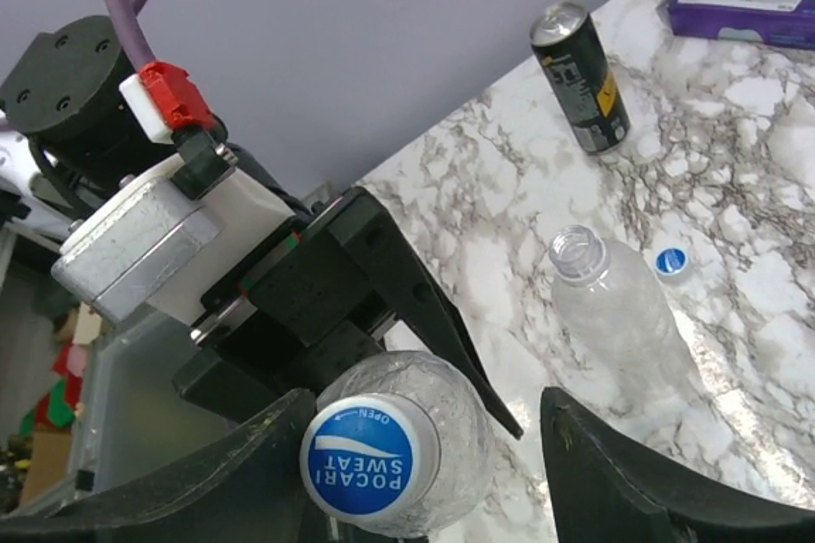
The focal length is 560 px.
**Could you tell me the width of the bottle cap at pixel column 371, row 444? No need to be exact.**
3 centimetres

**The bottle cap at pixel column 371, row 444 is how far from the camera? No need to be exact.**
12 centimetres

